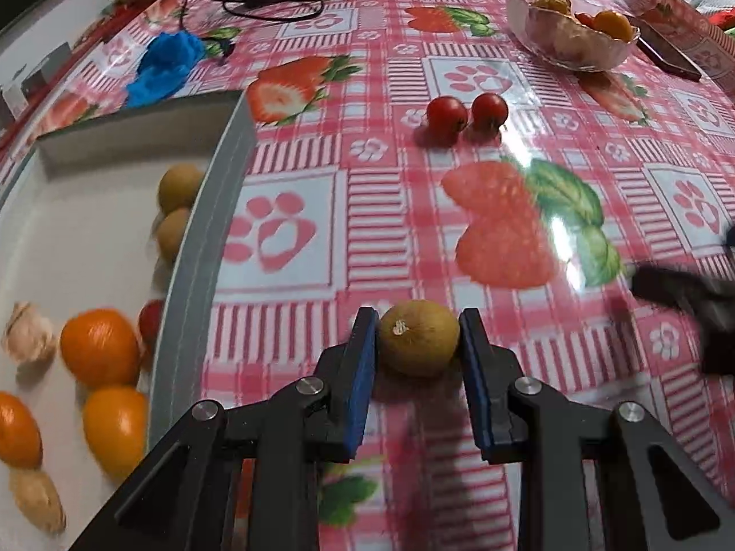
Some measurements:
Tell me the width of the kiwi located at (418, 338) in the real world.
2.5 centimetres
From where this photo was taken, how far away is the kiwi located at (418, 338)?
10.2 centimetres
